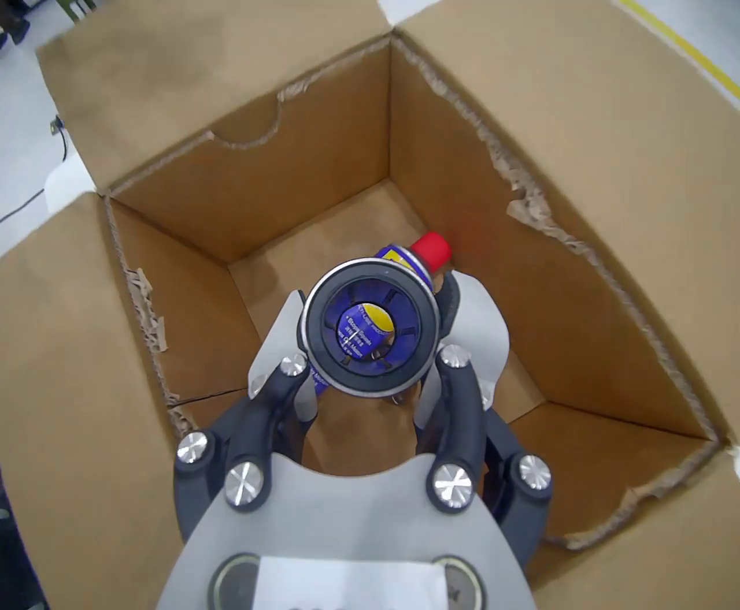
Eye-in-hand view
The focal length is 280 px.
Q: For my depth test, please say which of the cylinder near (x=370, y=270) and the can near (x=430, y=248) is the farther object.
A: The can is the more distant one.
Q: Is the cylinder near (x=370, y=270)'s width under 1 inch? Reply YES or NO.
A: NO
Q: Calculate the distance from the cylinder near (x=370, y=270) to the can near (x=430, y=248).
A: Looks like 0.183 meters.
